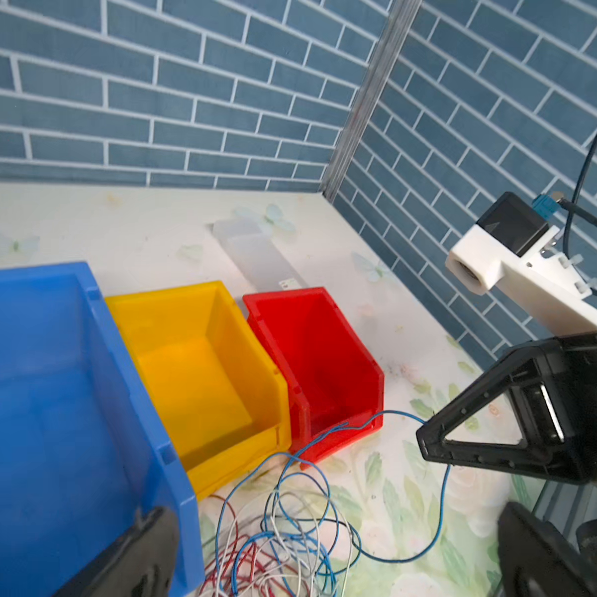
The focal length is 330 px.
Prompt: Is the blue plastic bin at pixel <22, 450> located at the right of the gripper, in this picture?
[A] No [B] Yes
Response: [A]

Prompt: I need to center on the yellow plastic bin at pixel <214, 382>. Shift left or right?
[A] right [B] left
Response: [B]

Prompt: What's the depth of the red bin at pixel <334, 376> in this frame?
[A] 0.086 m [B] 0.253 m [C] 0.434 m [D] 0.148 m
Response: [C]

Prompt: How far must the jaws travel forward to reach the level of the yellow plastic bin at pixel <214, 382>?
[A] 0.462 m [B] 0.238 m [C] 0.123 m
Response: [B]

